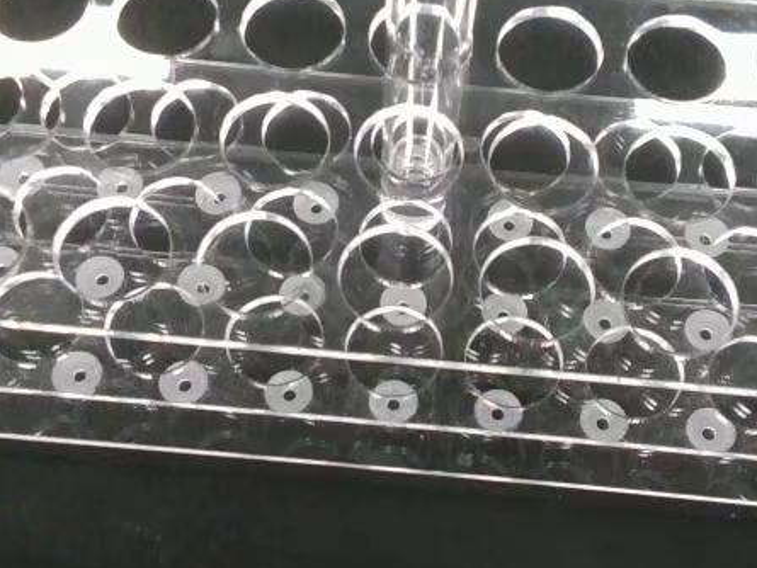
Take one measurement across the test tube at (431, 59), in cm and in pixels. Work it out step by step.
Real size ≈ 1.5 cm
Endpoints: (388, 54), (468, 64)
Size in the image = sqrt((468 - 388)^2 + (64 - 54)^2) = 81 px
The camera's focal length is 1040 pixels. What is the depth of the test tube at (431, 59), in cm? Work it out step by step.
Distance = focal length * real size / size in the image = 1040 * 1.5 / 81 = 19.3 cm
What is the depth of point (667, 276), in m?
0.214
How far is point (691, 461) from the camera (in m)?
0.232
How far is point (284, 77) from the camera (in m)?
0.193
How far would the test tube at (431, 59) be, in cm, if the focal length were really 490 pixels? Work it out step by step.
Distance = focal length * real size / size in the image = 490 * 1.5 / 81 = 9.1 cm
